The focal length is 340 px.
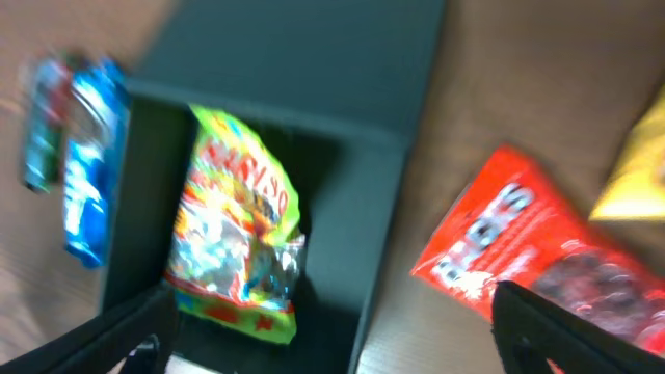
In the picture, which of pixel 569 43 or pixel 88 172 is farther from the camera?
pixel 88 172

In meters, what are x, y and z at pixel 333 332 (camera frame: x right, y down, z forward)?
(0.003, 0.128, 0.292)

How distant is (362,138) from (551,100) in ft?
0.500

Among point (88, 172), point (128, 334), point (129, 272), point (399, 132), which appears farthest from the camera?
point (88, 172)

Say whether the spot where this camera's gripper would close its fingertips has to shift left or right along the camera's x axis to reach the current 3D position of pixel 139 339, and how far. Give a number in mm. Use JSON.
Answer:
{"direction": "left", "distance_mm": 44}

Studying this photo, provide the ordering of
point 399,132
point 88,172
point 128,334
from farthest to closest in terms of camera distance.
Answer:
point 88,172, point 399,132, point 128,334

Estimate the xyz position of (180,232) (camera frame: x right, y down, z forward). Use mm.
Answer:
(-128, 40, 288)

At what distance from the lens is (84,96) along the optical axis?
0.284 m

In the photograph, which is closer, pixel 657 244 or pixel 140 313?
pixel 140 313

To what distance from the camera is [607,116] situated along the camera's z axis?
238 millimetres

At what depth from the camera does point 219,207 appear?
27.4 cm

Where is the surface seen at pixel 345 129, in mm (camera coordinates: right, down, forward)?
(10, -34, 206)

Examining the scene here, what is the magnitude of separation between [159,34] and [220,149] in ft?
0.312

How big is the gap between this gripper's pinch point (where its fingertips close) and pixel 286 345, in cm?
21.2

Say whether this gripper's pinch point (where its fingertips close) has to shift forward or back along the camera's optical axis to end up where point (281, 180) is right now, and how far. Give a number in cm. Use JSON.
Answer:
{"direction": "forward", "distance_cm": 16.0}

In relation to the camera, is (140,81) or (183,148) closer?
(140,81)

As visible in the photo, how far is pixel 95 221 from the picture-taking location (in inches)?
11.86

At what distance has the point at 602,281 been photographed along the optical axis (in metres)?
0.217

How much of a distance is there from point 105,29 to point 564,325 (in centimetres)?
41.2

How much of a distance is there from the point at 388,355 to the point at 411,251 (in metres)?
0.093

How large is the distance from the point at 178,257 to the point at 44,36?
27.3 centimetres

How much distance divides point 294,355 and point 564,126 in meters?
0.270

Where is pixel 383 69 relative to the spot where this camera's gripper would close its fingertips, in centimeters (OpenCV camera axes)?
(3.5, -11.0, 12.3)

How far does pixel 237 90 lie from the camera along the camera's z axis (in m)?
0.224

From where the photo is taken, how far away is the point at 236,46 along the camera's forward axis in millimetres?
238

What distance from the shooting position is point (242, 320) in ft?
0.912

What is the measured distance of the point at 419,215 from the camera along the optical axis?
0.891ft
